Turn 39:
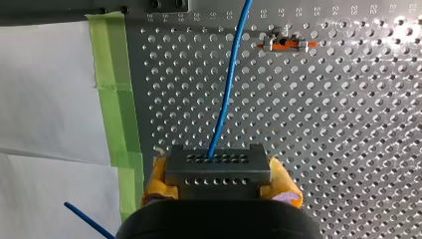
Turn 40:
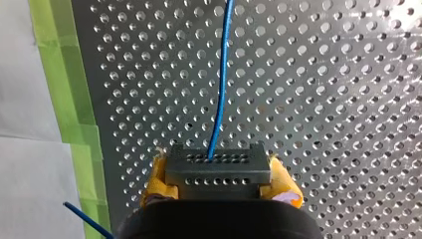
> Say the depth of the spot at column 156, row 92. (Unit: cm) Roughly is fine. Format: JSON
{"result_cm": 33}
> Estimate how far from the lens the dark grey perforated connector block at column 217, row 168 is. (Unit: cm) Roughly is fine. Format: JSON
{"result_cm": 12}
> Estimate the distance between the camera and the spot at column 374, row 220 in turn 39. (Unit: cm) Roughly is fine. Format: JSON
{"result_cm": 41}
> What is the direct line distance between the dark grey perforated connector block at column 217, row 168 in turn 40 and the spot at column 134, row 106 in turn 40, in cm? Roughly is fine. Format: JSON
{"result_cm": 24}
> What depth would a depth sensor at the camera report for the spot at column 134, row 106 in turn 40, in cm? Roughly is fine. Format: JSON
{"result_cm": 34}
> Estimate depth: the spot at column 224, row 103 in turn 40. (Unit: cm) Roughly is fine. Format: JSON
{"result_cm": 32}
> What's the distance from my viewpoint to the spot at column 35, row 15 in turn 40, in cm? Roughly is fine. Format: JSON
{"result_cm": 32}
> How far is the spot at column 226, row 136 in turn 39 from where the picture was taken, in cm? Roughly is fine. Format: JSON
{"result_cm": 41}
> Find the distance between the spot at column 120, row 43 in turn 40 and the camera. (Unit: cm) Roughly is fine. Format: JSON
{"result_cm": 32}
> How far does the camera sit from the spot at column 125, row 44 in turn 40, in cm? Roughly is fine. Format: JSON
{"result_cm": 32}
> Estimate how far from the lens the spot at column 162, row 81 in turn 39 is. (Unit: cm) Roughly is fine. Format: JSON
{"result_cm": 40}
